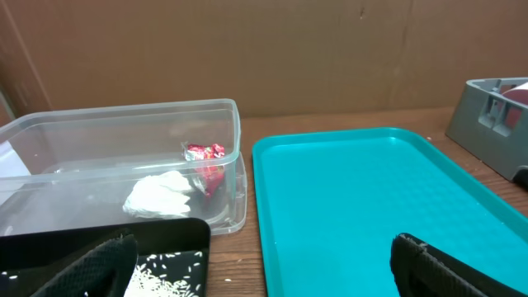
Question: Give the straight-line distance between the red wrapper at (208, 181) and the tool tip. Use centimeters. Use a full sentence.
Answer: Right now, the red wrapper at (208, 181) is 20.0 cm from the gripper tips.

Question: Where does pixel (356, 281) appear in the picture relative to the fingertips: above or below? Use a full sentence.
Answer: In the picture, pixel (356, 281) is below the fingertips.

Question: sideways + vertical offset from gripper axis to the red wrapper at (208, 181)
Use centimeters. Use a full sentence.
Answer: It's 6.0 cm left and 8.4 cm down in the gripper's frame.

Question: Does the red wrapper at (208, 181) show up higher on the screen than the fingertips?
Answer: Yes.

